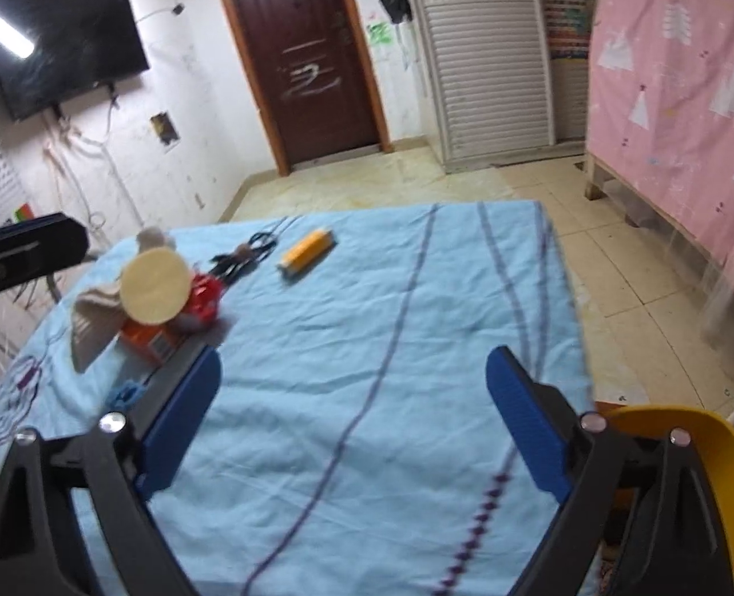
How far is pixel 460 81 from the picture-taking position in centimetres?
164.7

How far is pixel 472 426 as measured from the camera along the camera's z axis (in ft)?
0.537

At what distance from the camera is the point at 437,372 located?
0.635ft

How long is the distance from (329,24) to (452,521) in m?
2.729

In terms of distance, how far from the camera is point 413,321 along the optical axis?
22.5 centimetres

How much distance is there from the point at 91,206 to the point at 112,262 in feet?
3.274

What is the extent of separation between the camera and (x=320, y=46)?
204.1 centimetres

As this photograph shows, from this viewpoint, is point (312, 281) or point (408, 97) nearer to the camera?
point (312, 281)

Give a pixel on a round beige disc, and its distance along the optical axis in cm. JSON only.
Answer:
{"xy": [155, 287], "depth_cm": 24.1}

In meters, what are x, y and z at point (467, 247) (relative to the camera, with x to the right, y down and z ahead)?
(0.078, -0.038, 0.266)

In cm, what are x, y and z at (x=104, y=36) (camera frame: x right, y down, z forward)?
(-116.9, -111.9, 89.2)

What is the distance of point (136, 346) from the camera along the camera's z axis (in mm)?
240

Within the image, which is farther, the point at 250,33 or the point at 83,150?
the point at 250,33

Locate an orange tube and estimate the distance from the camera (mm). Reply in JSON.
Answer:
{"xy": [305, 248], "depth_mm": 294}

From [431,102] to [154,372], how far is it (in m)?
2.047

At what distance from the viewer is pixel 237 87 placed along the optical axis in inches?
83.50

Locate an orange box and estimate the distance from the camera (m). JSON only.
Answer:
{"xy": [150, 341], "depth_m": 0.229}

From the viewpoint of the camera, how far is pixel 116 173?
117.9 cm

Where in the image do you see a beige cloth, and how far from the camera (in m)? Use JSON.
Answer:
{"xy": [90, 321], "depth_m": 0.203}

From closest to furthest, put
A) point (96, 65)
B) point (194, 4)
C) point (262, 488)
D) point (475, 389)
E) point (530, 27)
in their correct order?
point (262, 488)
point (475, 389)
point (96, 65)
point (530, 27)
point (194, 4)

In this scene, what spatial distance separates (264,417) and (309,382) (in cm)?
3.5

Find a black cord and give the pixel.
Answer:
(244,255)

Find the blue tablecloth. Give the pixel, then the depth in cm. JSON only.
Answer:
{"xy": [376, 344], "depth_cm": 21.9}
